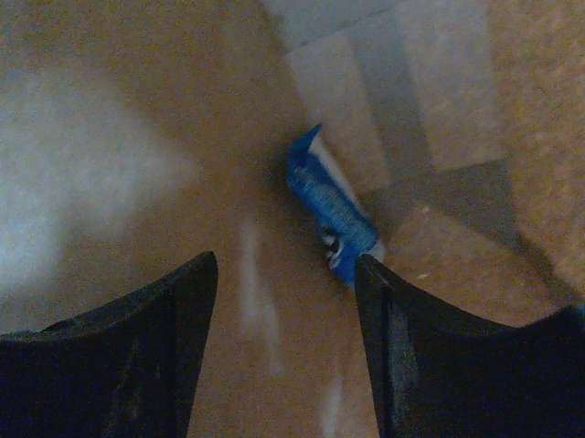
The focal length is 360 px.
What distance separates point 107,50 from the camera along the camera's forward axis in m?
0.162

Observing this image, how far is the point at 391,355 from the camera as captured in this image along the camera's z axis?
9.4 centimetres

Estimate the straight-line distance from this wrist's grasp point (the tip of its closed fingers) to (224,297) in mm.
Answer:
71

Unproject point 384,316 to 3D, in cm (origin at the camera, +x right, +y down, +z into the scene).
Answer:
(2.4, 2.8, 10.1)

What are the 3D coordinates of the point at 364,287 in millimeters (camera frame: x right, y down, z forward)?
(24, 26, 132)

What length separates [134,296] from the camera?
0.096m

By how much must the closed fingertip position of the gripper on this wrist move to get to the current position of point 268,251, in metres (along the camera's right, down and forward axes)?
(-0.016, 0.005, 0.076)

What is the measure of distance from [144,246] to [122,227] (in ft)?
0.047

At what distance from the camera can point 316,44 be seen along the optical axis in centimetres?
22.0

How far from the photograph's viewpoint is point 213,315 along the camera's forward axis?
0.195 metres

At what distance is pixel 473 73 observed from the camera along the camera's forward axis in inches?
8.22

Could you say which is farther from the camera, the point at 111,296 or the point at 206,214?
the point at 206,214

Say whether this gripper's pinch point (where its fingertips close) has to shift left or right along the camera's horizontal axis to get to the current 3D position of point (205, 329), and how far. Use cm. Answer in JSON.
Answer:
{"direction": "left", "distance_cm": 3.2}

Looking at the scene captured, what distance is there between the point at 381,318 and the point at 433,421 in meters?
0.035

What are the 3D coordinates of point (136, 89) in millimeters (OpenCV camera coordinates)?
(-78, -61, 170)

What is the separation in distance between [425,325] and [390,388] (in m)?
0.033

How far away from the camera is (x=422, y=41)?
0.207 m

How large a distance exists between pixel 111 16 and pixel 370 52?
14.0cm

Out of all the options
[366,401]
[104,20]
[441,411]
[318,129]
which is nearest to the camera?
[441,411]

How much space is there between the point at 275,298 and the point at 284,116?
11.7 cm

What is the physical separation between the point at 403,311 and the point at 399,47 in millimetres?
180

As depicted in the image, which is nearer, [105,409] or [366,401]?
[105,409]

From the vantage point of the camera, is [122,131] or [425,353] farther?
[122,131]

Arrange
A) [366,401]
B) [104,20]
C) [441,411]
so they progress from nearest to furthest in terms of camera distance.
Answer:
[441,411] < [104,20] < [366,401]

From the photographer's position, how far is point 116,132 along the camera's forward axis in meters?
0.164

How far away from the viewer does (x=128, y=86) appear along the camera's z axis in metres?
0.168

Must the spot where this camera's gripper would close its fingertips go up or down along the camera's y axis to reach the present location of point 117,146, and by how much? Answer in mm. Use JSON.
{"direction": "up", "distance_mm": 49}
